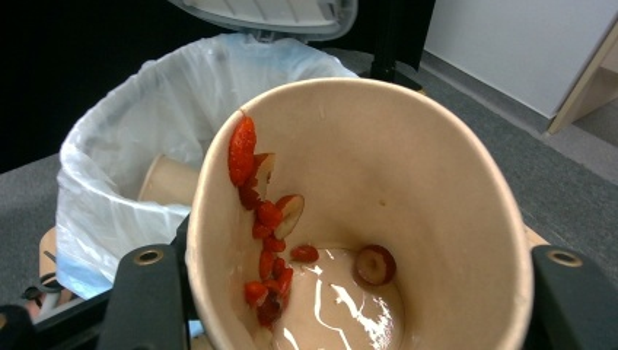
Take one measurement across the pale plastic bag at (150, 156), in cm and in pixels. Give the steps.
True span ≈ 24.3 cm
Endpoints: (57, 239), (282, 40)
Span in the image = √((282 - 57)² + (239 - 40)²) = 300 px
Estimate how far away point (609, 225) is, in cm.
106.5
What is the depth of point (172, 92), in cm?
31.3
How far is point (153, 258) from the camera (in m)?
0.068
